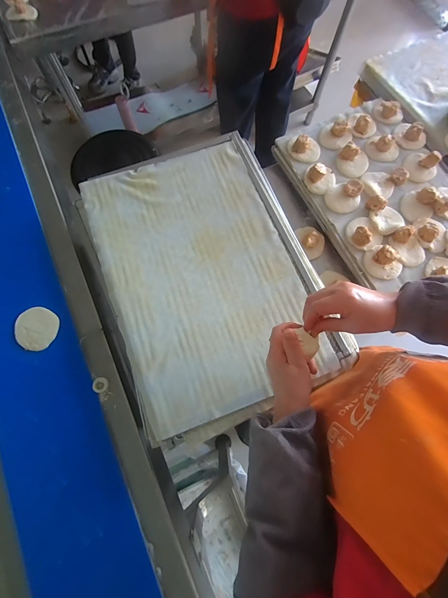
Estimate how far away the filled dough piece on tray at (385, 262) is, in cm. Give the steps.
Endpoints: (362, 265), (402, 265)
True size ≈ 9.5 cm
Size in the image = 402 − 362 = 40 px
Focal length ≈ 260 px
Distance from the camera = focal length × true size / size in the image = 260 × 9.5 / 40 = 61.8 cm
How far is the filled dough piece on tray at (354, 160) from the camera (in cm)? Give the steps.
Endpoints: (340, 150), (364, 173)
True size ≈ 8.9 cm
Size in the image = √((364 − 340)² + (173 − 150)²) = 33 px
Distance from the camera = focal length × true size / size in the image = 260 × 8.9 / 33 = 70.1 cm
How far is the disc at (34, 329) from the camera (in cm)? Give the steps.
Endpoints: (13, 329), (59, 329)
True size ≈ 9.9 cm
Size in the image = 59 − 13 = 46 px
Distance from the camera = focal length × true size / size in the image = 260 × 9.9 / 46 = 56.0 cm
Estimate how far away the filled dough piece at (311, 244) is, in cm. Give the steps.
Endpoints: (302, 227), (318, 258)
True size ≈ 9.0 cm
Size in the image = √((318 − 302)² + (258 − 227)²) = 35 px
Distance from the camera = focal length × true size / size in the image = 260 × 9.0 / 35 = 66.9 cm
